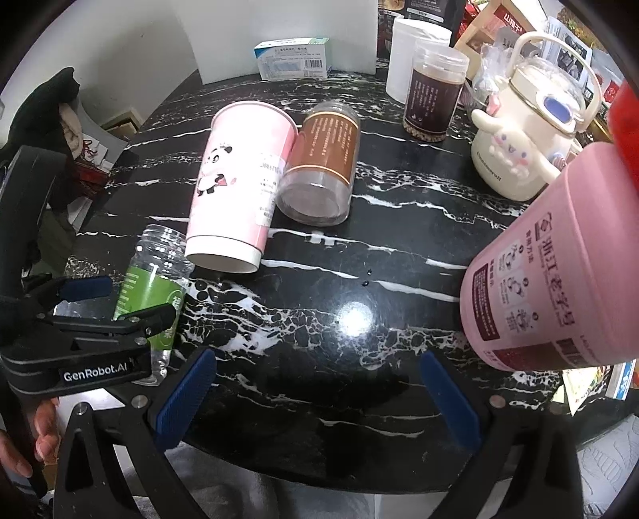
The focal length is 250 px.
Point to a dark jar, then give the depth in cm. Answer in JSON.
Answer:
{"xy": [435, 96], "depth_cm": 18.3}

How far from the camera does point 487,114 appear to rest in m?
0.15

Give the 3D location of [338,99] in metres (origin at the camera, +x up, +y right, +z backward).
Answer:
(0.257, 0.029, -0.289)

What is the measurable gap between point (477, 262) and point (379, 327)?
0.09m

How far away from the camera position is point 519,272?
9.6 cm

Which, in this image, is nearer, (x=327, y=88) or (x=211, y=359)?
(x=211, y=359)

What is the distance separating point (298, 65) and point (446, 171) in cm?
29.6

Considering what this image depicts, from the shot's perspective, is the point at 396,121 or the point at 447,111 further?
the point at 396,121

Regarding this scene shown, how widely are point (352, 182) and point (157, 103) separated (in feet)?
3.07

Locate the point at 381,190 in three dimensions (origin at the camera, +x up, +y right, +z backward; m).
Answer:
(0.085, 0.063, -0.229)

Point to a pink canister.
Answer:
(551, 272)

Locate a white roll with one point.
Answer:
(407, 56)

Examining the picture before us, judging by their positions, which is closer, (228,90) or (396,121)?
(396,121)

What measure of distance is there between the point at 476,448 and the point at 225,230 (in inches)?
6.95

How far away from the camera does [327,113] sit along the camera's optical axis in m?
0.19

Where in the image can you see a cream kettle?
(523, 132)

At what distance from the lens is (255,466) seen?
15.6 centimetres

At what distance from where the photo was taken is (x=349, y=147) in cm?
18.6

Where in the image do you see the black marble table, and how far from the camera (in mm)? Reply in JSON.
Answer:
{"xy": [360, 319], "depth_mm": 191}

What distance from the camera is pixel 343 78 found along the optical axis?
31.4 cm

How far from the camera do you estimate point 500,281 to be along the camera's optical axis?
115mm

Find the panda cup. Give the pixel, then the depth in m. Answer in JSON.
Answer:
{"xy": [240, 180], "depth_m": 0.161}

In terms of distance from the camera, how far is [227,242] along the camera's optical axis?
0.16m
